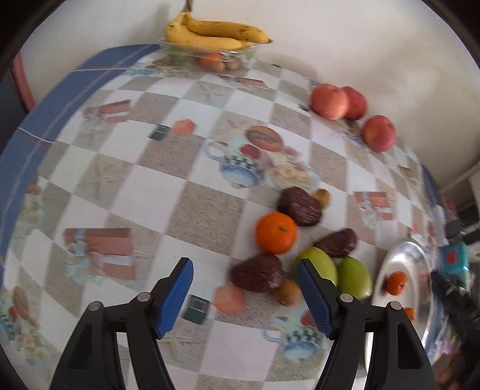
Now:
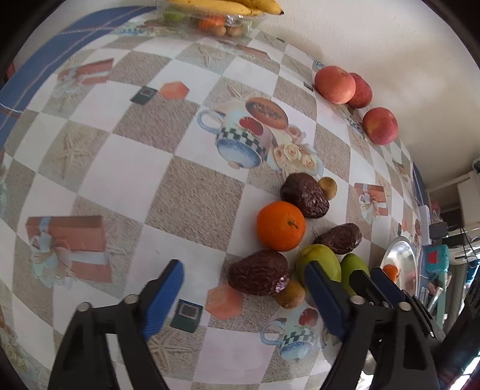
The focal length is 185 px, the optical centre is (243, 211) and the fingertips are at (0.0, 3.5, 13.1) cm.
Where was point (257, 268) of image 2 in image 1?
[253, 266]
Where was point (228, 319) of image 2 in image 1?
[232, 315]
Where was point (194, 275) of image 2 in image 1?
[203, 275]
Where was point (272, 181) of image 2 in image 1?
[270, 196]
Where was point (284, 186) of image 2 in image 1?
[280, 200]
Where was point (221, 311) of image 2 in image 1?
[226, 307]
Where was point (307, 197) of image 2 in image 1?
[297, 206]
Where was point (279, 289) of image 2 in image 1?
[273, 284]
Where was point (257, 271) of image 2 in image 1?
[253, 269]
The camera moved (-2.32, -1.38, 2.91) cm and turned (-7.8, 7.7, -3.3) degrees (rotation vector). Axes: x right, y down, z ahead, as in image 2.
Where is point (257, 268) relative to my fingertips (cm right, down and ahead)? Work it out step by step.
Match in image 1: (253, 266)
Lens distortion: small
Corrected for the turn = (253, 266) rotated by (7.8, -7.7, 3.3) degrees = (226, 239)
Parallax in x = 226 - 257 = -31 px
Pixels from centre = 226 - 243 = -17 px
Depth = (focal length · move right - pixels from centre · move ahead) / parallax = (185 · (-2.32) - (-17) · 2.91) / (-31) = (-429.2 - (-49.47)) / (-31) = -379.73 / (-31) = 12.2 cm
Right of the camera = (x - centre x) · depth / focal length = (257 - 243) · 12.2 / 185 = 0.9 cm
Down from the camera = (y - centre y) · depth / focal length = (268 - 211) · 12.2 / 185 = 3.8 cm
From the fingertips = (right, down, depth) - fingertips = (0.9, 3.8, 12.2) - (0.0, 3.5, 13.1) = (0.9, 0.3, -0.9) cm
Between the fingers? yes
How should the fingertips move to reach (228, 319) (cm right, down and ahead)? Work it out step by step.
Match in image 1: (232, 315)
Lens distortion: large, but it mostly cancels out here
Corrected for the turn = (232, 315) rotated by (7.8, -7.7, 3.3) degrees = (203, 284)
Parallax in y = 284 - 319 = -35 px
Pixels from centre = 284 - 211 = 73 px
Depth = (focal length · move down - pixels from centre · move ahead) / parallax = (185 · (-1.38) - 73 · 2.91) / (-35) = (-255.3 - 212.43) / (-35) = -467.73 / (-35) = 13.4 cm
Right of the camera ≈ -1.2 cm
Down from the camera ≈ 9.1 cm
From the fingertips = (right, down, depth) - fingertips = (-1.2, 9.1, 13.4) - (0.0, 3.5, 13.1) = (-1.2, 5.6, 0.3) cm
Between the fingers? no
